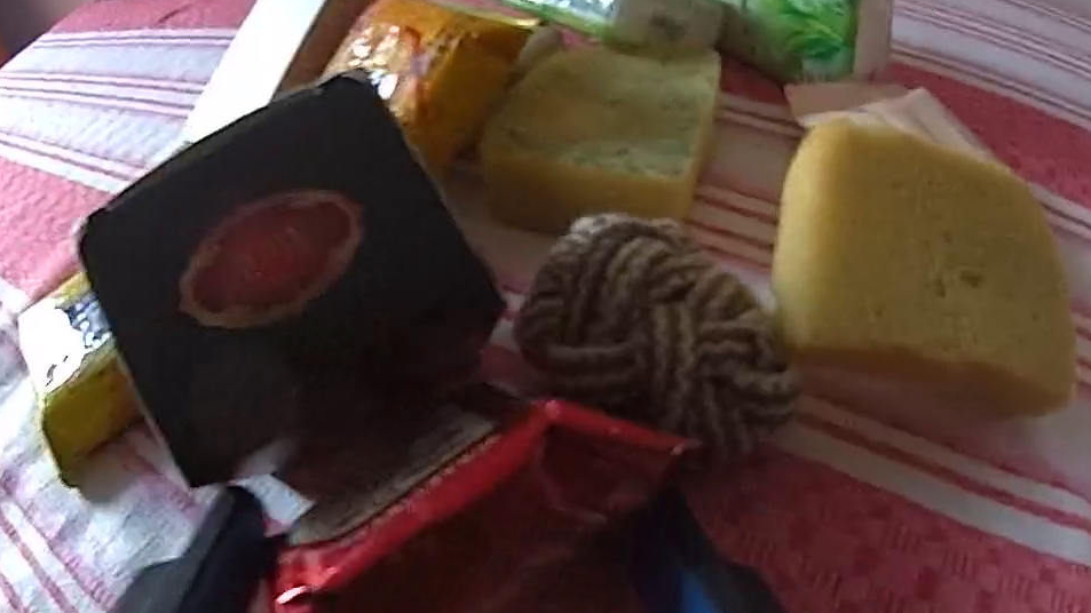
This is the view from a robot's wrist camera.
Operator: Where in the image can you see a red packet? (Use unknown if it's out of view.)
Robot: column 418, row 548
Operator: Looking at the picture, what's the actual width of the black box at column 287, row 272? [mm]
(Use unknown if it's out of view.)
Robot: 51
